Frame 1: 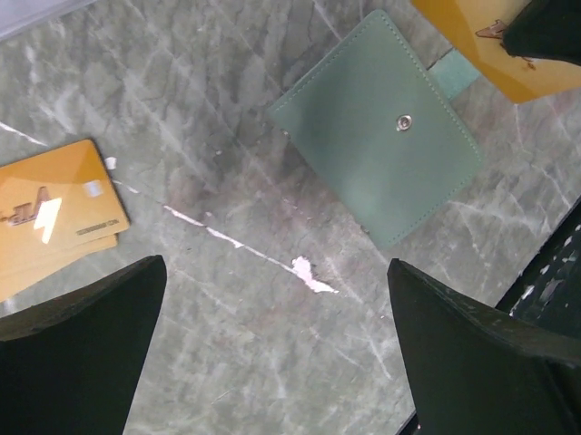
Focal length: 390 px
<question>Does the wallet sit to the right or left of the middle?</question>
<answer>right</answer>
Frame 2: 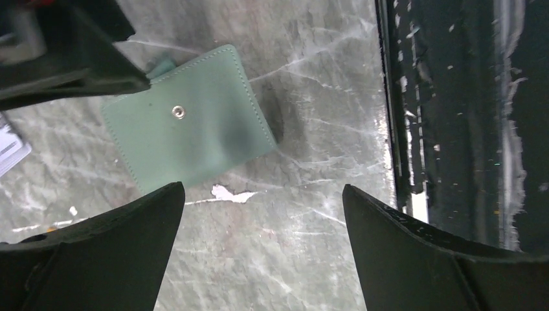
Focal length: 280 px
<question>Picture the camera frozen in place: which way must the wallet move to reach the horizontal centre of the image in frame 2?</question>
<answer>right</answer>
